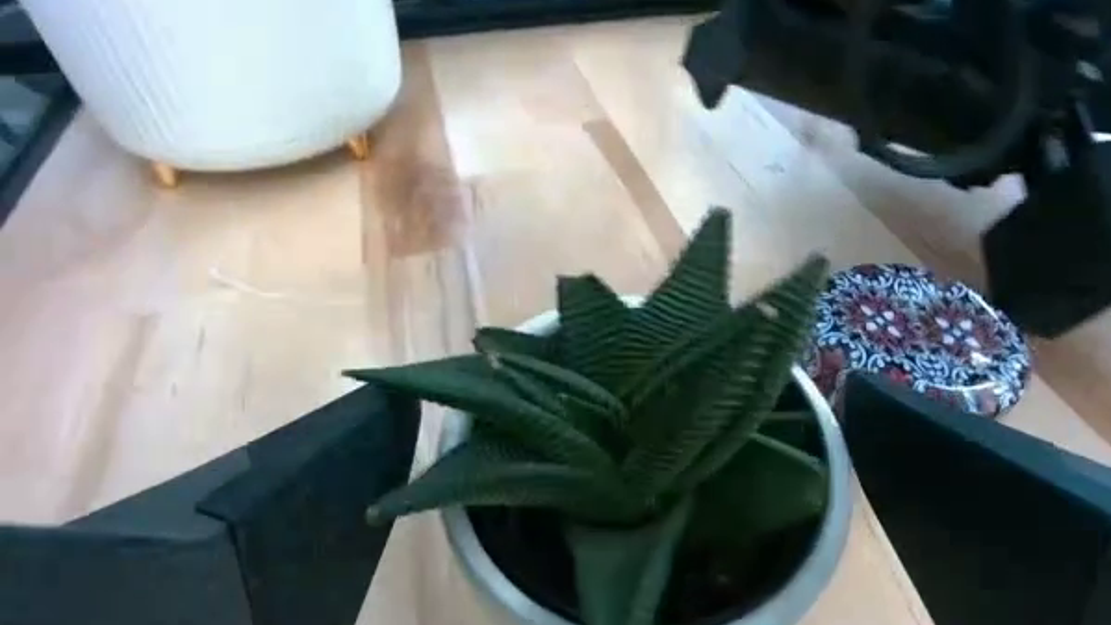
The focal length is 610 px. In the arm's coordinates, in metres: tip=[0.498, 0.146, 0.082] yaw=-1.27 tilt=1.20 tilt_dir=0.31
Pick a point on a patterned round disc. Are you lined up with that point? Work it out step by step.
Patterned round disc: at (919, 340)
Spot straight below the gripper: (637, 587)
Error right in the image ~ 0.080 m
Error up in the image ~ 0.048 m
Image right, in the arm's axes = (cos(yaw), sin(yaw)) = (cos(-1.27), sin(-1.27)) = (0.296, -0.955)
Image up, in the arm's axes = (-sin(yaw), cos(yaw)) = (0.955, 0.296)
Move = error right * image right + error up * image up = 0.080 * (0.296, -0.955) + 0.048 * (0.955, 0.296) = (0.070, -0.062) m
New position = tip + move = (0.498, 0.146) + (0.070, -0.062) = (0.568, 0.084) m
Distance to move = sqrt(0.070**2 + (-0.062)**2) = 0.094 m
Lined up (within 0.02 m)? 0.094 >= 0.02, so no
